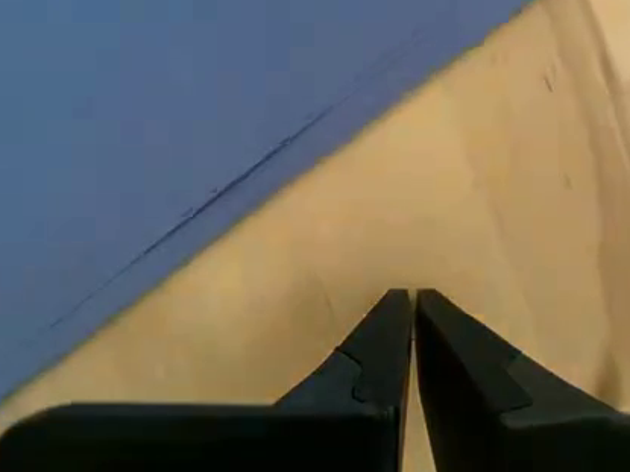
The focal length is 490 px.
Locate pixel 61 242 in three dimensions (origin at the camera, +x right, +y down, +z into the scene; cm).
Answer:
(-5.3, 0.1, 10.9)

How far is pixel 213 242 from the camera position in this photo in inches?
4.26

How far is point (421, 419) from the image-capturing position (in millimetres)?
106

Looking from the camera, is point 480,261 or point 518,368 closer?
point 518,368

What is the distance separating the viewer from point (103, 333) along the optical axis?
0.11 m

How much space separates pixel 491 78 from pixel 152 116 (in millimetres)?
76

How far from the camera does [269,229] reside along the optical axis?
4.26 inches

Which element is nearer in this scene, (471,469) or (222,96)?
(471,469)

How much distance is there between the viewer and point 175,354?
4.21 inches

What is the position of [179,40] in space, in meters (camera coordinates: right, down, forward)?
(-0.030, -0.043, 0.111)

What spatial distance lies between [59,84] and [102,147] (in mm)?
17

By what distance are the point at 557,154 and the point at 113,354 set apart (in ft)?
0.35

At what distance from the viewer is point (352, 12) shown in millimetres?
111

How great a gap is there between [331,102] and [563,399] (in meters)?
0.08

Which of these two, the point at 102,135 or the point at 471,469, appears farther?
the point at 102,135

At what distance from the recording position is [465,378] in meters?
0.07

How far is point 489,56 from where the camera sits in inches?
4.31

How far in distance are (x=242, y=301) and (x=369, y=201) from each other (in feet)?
0.12

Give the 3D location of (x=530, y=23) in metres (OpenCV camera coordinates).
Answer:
(0.051, -0.050, 0.110)

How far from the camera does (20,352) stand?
10.8 centimetres

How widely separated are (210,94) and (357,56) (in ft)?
0.11
